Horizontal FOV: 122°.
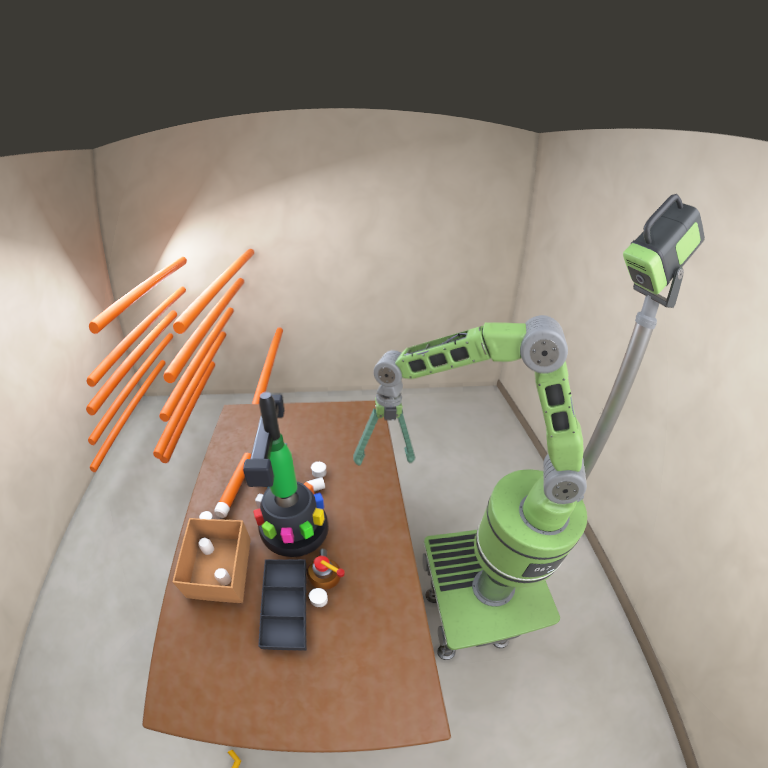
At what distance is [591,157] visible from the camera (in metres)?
1.813

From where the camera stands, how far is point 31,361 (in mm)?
1622

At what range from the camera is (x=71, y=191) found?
1794 millimetres

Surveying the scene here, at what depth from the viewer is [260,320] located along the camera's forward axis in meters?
3.037

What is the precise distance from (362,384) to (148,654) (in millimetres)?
2897

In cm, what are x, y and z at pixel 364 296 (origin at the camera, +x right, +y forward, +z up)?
(-16.8, 304.1, 75.2)

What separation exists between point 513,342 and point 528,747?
6.265 ft

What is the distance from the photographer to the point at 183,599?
992mm

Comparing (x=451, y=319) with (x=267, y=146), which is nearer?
(x=267, y=146)

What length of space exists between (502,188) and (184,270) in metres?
2.793

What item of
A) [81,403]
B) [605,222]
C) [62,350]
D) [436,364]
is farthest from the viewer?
[81,403]

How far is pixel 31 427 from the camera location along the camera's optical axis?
1.602 m

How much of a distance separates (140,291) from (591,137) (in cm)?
312.0

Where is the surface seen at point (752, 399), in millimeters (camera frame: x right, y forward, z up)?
(1545, 949, -65)

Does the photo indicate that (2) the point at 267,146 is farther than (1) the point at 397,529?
Yes

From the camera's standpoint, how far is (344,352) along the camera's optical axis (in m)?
3.314

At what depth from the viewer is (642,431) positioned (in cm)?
167.4

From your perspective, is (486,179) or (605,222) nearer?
(605,222)

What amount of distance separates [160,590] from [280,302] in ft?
7.892

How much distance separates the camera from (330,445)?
174.7 centimetres

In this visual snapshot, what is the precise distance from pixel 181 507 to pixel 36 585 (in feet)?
4.327

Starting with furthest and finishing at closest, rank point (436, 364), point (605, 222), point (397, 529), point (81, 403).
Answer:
point (81, 403)
point (605, 222)
point (397, 529)
point (436, 364)

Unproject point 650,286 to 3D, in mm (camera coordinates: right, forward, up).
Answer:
(609, 649, 223)
